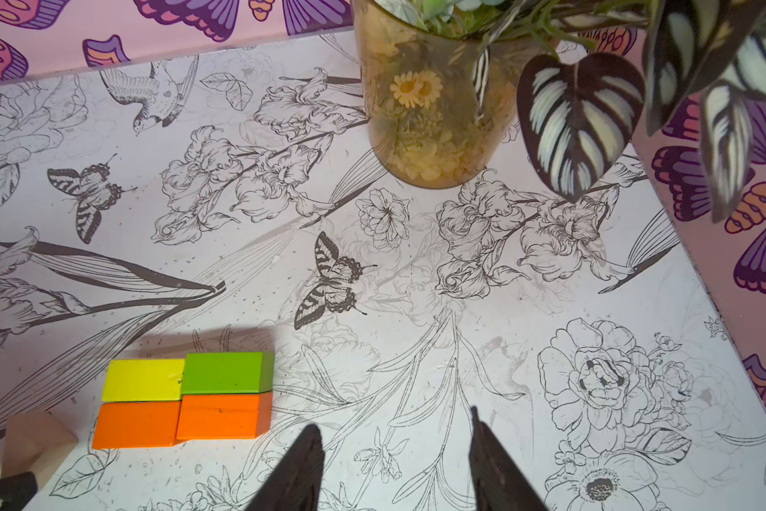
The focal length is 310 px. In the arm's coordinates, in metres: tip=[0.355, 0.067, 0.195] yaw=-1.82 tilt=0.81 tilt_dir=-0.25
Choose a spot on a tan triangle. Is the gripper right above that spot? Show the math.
Tan triangle: at (40, 442)
Going straight down, the gripper lands at: (397, 404)
Gap right in the picture: about -0.274 m
Gap up in the picture: about -0.026 m
Picture right, in the arm's axes = (cos(yaw), sin(yaw)) = (cos(-1.82), sin(-1.82)) = (-0.247, -0.969)
Picture up, in the arm's axes = (-sin(yaw), cos(yaw)) = (0.969, -0.247)
Move = gap right * picture right + gap up * picture up = -0.274 * (-0.247, -0.969) + (-0.026) * (0.969, -0.247) = (0.042, 0.272) m
New position = tip + move = (0.355, 0.067) + (0.042, 0.272) = (0.397, 0.339) m
Length of the move = sqrt(0.042^2 + 0.272^2) = 0.275 m
Lined up (within 0.02 m)? 0.275 >= 0.02, so no
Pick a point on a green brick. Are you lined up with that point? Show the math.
Green brick: at (242, 371)
Going straight down, the gripper lands at: (397, 404)
Gap right in the picture: about -0.124 m
Gap up in the picture: about 0.023 m
Picture right, in the arm's axes = (cos(yaw), sin(yaw)) = (cos(-1.82), sin(-1.82)) = (-0.247, -0.969)
Picture up, in the arm's axes = (-sin(yaw), cos(yaw)) = (0.969, -0.247)
Move = gap right * picture right + gap up * picture up = -0.124 * (-0.247, -0.969) + 0.023 * (0.969, -0.247) = (0.053, 0.114) m
New position = tip + move = (0.355, 0.067) + (0.053, 0.114) = (0.408, 0.181) m
Length of the move = sqrt(0.053^2 + 0.114^2) = 0.126 m
Lined up (within 0.02 m)? 0.126 >= 0.02, so no
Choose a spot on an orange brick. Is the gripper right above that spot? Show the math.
Orange brick: at (215, 415)
Going straight down, the gripper lands at: (397, 404)
Gap right in the picture: about -0.140 m
Gap up in the picture: about -0.007 m
Picture right, in the arm's axes = (cos(yaw), sin(yaw)) = (cos(-1.82), sin(-1.82)) = (-0.247, -0.969)
Picture up, in the arm's axes = (-sin(yaw), cos(yaw)) = (0.969, -0.247)
Move = gap right * picture right + gap up * picture up = -0.140 * (-0.247, -0.969) + (-0.007) * (0.969, -0.247) = (0.028, 0.137) m
New position = tip + move = (0.355, 0.067) + (0.028, 0.137) = (0.383, 0.204) m
Length of the move = sqrt(0.028^2 + 0.137^2) = 0.140 m
Lined up (within 0.02 m)? 0.140 >= 0.02, so no
